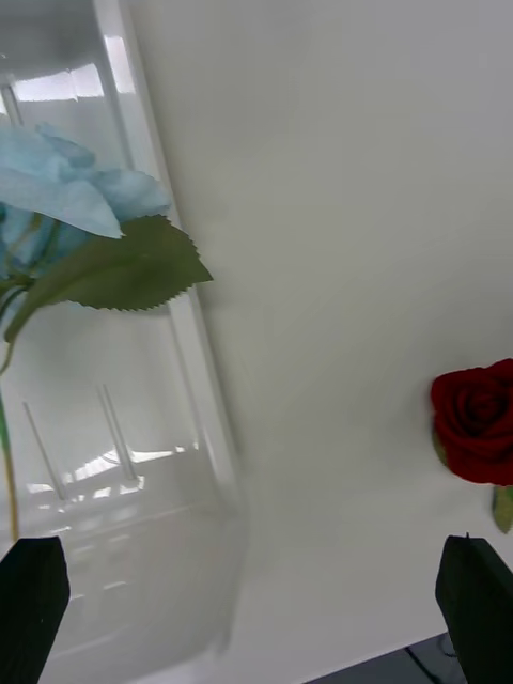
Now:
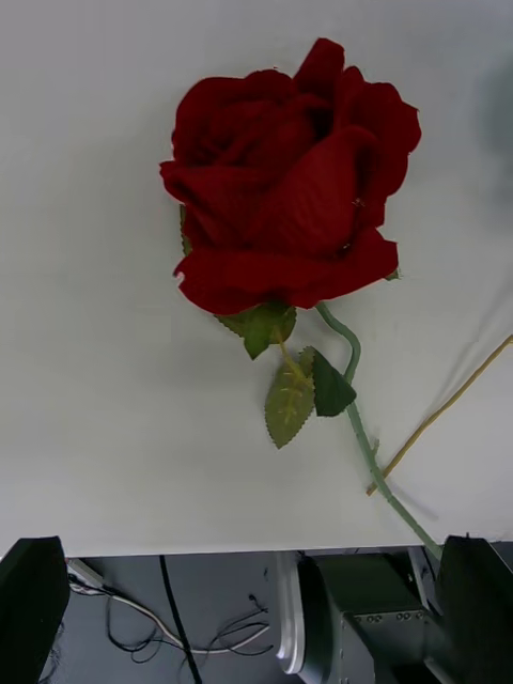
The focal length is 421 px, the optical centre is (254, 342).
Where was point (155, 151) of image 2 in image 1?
[418, 408]
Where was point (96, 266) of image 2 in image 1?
[399, 471]
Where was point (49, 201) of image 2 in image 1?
[374, 450]
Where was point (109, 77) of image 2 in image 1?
[394, 388]
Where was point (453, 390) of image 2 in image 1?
out of view
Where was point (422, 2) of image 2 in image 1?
out of view
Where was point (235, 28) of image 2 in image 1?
[442, 346]
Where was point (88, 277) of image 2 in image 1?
[396, 477]
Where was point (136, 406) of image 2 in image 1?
[428, 536]
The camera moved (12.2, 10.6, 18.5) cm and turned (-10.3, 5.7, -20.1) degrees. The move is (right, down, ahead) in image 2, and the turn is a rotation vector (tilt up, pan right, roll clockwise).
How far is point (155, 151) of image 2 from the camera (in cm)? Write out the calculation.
Same point in image 1: (418, 408)
Lens distortion: small
Without the rotation = (418, 408) rotated by (10.3, -5.7, 20.1) degrees = (351, 375)
Parallax in y = 375 - 151 = 224 px
Pixels from centre = 375 - 342 = 33 px
Depth = (focal length · move down - pixels from centre · move ahead) / parallax = (421 · 10.6 - 33 · 18.5) / 224 = (4462.6 - 610.5) / 224 = 3852.1 / 224 = 17.2 cm
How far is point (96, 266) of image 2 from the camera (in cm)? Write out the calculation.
Same point in image 1: (399, 471)
Lens distortion: small
Without the rotation = (399, 471) rotated by (10.3, -5.7, 20.1) degrees = (313, 423)
Parallax in x = 313 - 96 = 217 px
Pixels from centre = 313 - 254 = 59 px
Depth = (focal length · move right - pixels from centre · move ahead) / parallax = (421 · 12.2 - 59 · 18.5) / 217 = (5136.2 - 1091.5) / 217 = 4044.7 / 217 = 18.6 cm
